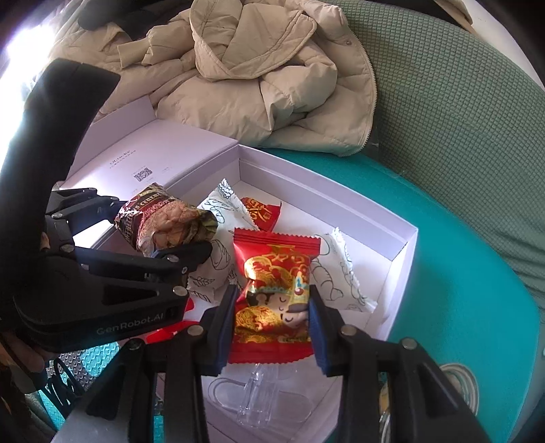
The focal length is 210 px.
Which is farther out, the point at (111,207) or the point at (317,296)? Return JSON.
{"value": "point at (111,207)"}
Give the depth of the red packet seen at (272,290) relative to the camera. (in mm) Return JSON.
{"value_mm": 102}
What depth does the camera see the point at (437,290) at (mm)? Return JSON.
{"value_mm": 172}
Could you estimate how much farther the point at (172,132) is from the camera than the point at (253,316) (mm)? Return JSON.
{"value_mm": 152}
